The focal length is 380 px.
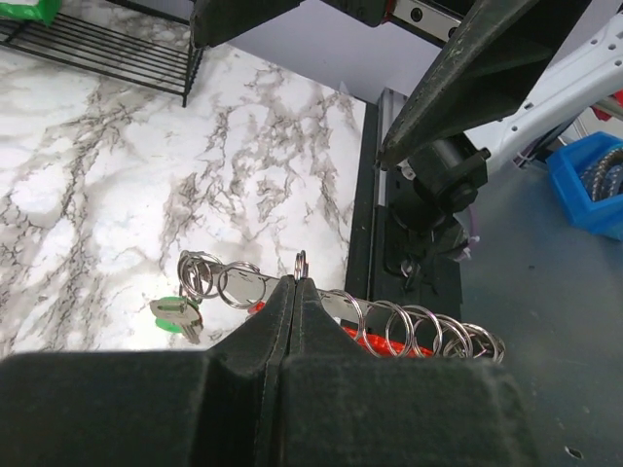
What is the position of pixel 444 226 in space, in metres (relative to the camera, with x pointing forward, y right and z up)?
(0.560, 0.191, 0.018)

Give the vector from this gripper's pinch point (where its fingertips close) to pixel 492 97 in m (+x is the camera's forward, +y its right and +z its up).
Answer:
(0.002, 0.078, 0.075)

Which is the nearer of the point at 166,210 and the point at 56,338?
the point at 56,338

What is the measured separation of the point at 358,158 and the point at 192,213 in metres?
0.28

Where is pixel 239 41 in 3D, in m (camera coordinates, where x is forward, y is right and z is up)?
(0.672, -0.132, 0.350)

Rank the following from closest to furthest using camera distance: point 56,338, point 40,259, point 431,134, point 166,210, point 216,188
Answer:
point 431,134, point 56,338, point 40,259, point 166,210, point 216,188

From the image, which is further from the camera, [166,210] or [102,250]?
[166,210]

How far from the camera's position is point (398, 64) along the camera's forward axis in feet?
2.24

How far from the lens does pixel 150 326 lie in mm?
345

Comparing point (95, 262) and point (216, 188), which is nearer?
point (95, 262)

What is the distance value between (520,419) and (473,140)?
1.421 feet

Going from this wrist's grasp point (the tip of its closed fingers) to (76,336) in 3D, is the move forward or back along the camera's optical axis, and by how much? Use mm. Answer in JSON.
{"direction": "forward", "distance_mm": 170}

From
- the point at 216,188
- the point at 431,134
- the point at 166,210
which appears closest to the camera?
the point at 431,134

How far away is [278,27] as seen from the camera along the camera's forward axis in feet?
2.12

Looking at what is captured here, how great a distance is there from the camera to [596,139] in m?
0.69

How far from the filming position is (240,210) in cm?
45.2

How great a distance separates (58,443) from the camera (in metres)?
0.03

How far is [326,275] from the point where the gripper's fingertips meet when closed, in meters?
0.30

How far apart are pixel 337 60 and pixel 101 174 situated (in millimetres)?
461

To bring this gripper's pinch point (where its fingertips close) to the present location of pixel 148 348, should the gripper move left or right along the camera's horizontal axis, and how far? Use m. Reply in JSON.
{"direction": "left", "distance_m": 0.146}

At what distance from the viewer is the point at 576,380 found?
48.7cm

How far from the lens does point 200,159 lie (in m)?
0.47

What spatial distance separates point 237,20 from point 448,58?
0.297 feet

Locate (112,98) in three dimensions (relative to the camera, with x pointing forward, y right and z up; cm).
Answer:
(47.8, -25.6, 17.7)

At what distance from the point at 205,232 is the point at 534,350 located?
1.442ft

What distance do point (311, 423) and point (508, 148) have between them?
1.449 feet

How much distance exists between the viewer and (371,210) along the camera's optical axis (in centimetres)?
53.2
